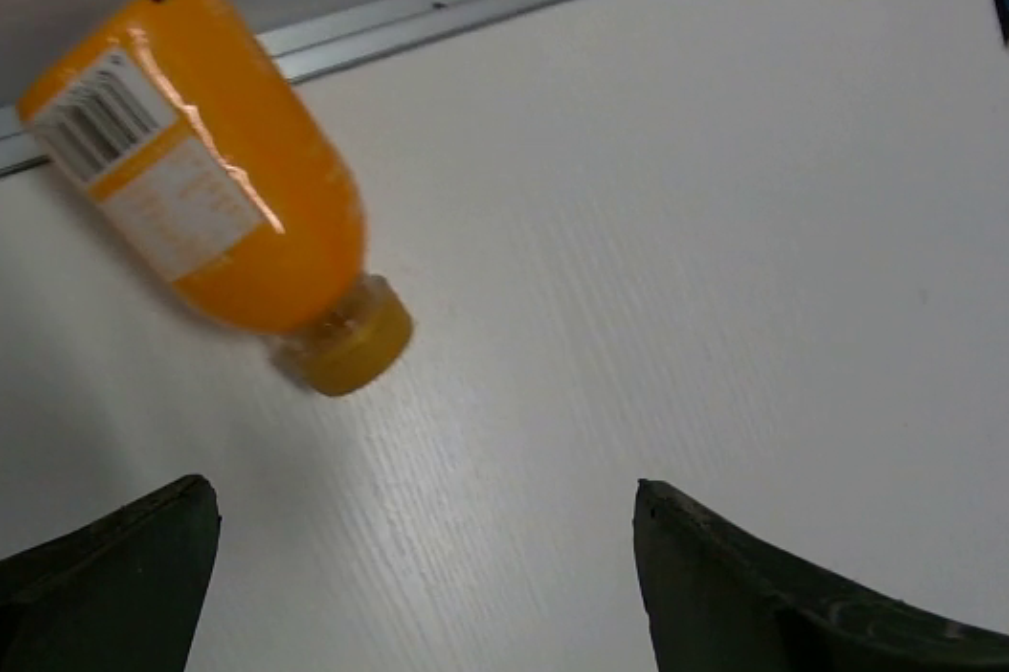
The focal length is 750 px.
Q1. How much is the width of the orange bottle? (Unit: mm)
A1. roughly 59mm

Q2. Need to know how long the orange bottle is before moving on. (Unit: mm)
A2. Maybe 114mm.

